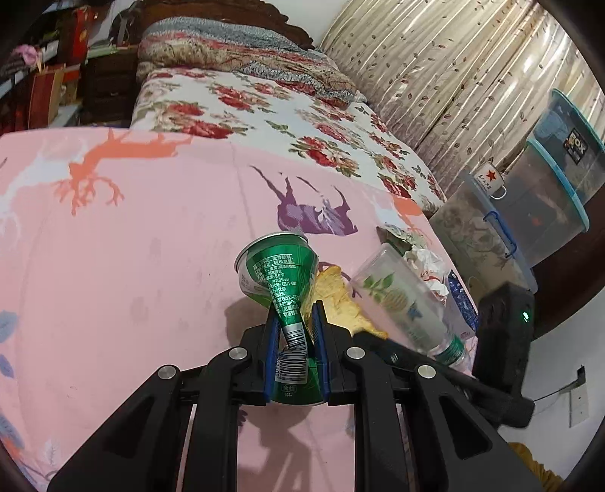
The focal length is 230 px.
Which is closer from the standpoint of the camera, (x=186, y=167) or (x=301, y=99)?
(x=186, y=167)

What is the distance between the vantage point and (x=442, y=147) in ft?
3.700

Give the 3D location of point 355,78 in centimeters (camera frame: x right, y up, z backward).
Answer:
(47.2, 141.9, -143.6)

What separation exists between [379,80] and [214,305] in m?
1.874

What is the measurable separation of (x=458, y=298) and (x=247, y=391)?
37.8 cm

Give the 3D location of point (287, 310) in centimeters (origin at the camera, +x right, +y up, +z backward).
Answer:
(-0.4, -2.5, -10.3)

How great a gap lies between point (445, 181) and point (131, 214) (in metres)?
1.527

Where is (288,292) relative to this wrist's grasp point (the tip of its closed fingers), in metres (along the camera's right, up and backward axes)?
(-0.004, 0.017, 0.023)

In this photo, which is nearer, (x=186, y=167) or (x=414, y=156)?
(x=186, y=167)

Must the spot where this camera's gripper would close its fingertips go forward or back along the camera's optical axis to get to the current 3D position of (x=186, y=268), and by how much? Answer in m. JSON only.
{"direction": "forward", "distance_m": 0.059}

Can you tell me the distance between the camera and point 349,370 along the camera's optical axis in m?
0.070

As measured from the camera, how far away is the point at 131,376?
0.381 ft

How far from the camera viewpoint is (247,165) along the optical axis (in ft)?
1.090

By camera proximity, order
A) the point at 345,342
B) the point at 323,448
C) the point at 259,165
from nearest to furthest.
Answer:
the point at 345,342, the point at 323,448, the point at 259,165

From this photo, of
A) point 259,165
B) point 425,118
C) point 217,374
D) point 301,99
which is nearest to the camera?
point 217,374

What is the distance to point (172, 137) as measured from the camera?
30.3cm

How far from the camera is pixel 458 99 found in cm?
91.3

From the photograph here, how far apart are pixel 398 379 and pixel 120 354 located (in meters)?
0.174

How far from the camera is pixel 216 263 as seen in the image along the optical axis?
0.679 feet

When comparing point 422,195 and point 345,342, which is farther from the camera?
point 422,195

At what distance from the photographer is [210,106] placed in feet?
1.818

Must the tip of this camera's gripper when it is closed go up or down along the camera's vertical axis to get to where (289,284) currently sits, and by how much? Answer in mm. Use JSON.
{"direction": "up", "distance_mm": 21}

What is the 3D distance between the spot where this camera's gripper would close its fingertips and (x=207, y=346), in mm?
82

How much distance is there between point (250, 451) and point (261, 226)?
0.745ft

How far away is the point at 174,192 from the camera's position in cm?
23.3

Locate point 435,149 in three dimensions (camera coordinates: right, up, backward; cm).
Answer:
(88.1, 67.2, -117.7)

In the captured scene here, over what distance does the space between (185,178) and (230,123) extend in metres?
0.385
